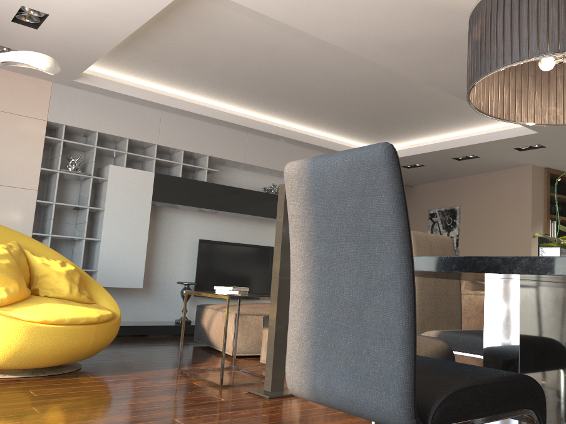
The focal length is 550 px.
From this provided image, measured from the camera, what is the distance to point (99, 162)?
6.34 metres

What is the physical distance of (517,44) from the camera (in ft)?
5.58

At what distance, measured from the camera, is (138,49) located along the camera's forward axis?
5.20 meters

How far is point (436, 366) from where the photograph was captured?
1326 millimetres

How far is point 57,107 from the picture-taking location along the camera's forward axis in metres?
5.78

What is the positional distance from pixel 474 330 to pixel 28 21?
3.94 metres

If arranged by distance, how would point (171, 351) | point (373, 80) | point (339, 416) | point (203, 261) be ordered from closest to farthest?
point (339, 416), point (171, 351), point (373, 80), point (203, 261)

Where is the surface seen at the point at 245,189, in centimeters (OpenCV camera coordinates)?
(-47, -28, 698)

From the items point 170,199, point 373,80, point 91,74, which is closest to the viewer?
point 373,80

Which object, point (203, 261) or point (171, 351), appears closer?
point (171, 351)

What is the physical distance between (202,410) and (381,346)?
201cm

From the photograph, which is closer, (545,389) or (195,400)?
(545,389)

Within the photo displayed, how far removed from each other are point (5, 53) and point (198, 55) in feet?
7.79

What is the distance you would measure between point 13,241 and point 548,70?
3.89 m

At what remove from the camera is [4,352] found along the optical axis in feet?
10.7

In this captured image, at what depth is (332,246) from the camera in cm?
121

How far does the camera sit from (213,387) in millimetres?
3446

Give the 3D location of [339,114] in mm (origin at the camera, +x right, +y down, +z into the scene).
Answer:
(677, -1179, 6580)

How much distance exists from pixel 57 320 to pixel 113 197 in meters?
2.71

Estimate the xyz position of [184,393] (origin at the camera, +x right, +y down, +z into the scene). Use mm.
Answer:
(-559, 1040, 3236)

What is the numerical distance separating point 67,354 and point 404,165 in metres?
5.82

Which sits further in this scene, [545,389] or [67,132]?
[67,132]

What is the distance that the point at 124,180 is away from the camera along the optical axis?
6.12 metres
